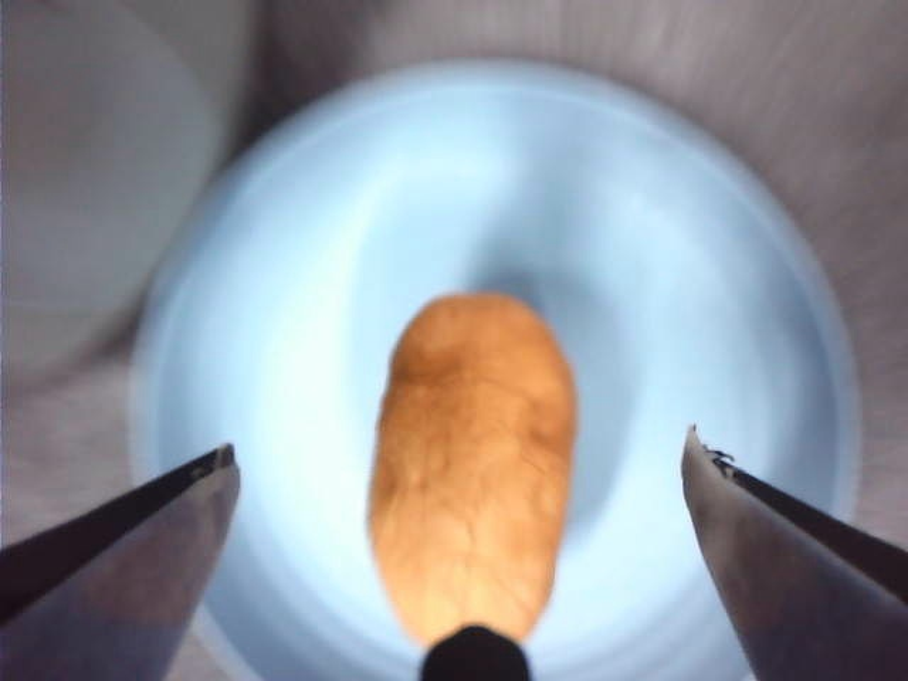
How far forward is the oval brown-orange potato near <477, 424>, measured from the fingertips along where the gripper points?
18 millimetres
